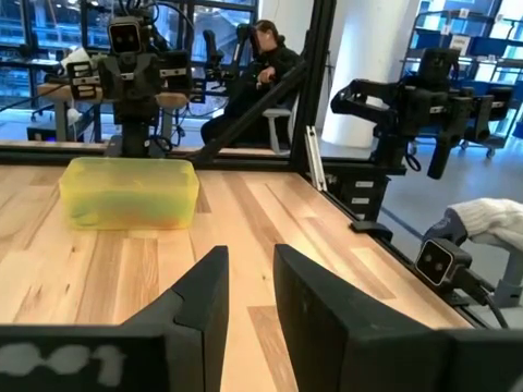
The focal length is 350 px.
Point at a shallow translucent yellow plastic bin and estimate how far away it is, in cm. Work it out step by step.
Location: (124, 194)
Edges: (61, 193), (197, 193)
Span in the image = 197 - 61 = 136 px
True span: about 17.7 cm
Distance = focal length * true span / span in the image = 350 * 17.7 / 136 = 45.6 cm
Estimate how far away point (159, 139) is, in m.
0.761
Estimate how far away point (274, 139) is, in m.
2.338
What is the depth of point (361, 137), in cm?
378.6
